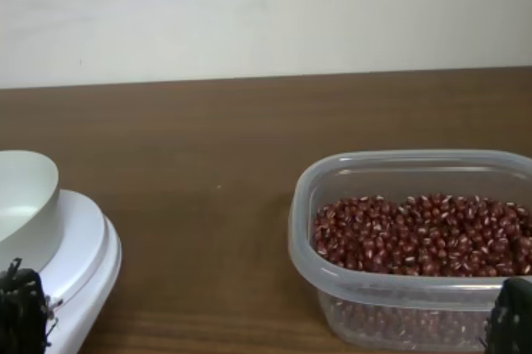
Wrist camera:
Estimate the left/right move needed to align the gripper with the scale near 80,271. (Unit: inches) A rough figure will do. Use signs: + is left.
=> 5
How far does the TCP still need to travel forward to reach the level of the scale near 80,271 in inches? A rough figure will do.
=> 6
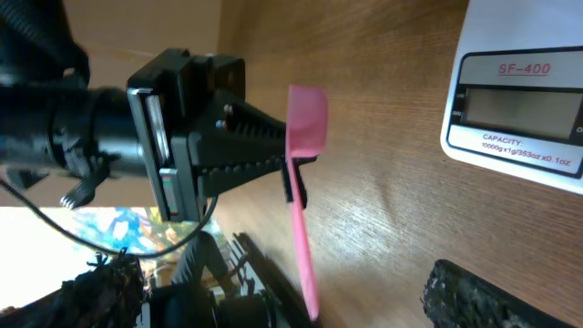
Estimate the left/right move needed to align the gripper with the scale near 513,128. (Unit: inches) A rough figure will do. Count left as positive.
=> -5
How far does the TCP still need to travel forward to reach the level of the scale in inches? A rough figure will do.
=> 3
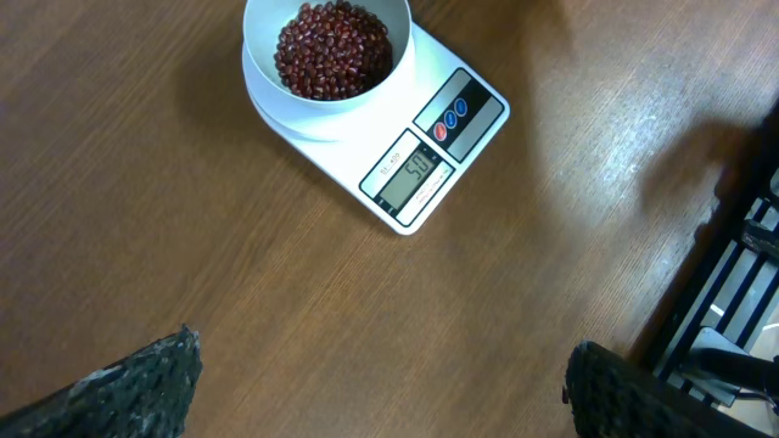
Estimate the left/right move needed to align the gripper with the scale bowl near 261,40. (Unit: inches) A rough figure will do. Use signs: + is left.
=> 4
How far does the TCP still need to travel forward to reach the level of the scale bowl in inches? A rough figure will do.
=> 10
